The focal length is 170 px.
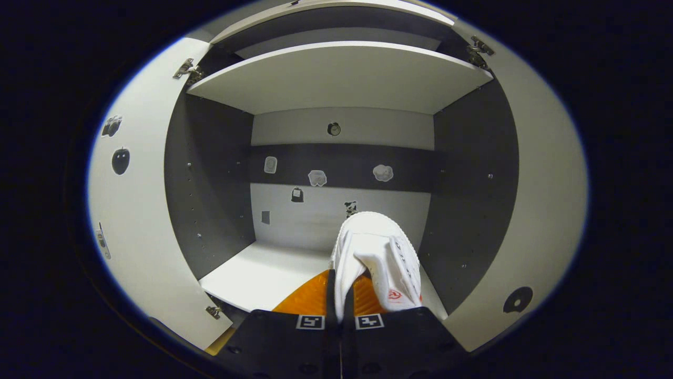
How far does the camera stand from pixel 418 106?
294 millimetres

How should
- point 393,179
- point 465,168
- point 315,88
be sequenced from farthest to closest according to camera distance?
point 393,179, point 315,88, point 465,168

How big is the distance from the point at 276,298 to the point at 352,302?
0.796ft

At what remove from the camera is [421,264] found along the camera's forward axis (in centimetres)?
35.2

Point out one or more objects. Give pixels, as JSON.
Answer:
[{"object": "white sneaker", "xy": [376, 258]}]

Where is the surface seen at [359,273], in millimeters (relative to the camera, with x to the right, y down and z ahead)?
(18, 72, 120)

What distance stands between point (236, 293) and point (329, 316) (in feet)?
0.931

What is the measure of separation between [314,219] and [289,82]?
355 mm

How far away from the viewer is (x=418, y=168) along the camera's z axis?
0.356m

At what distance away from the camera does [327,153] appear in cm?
37.8

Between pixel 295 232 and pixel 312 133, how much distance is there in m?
0.290

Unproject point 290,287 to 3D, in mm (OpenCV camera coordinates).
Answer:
(-95, 212, 277)

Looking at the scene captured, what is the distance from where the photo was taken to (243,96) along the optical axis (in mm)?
252

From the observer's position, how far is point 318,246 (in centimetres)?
43.2

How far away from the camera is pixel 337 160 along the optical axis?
379 mm

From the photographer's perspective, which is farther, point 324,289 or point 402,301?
point 324,289

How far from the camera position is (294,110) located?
36.8 centimetres

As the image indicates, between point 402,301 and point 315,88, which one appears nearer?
point 402,301
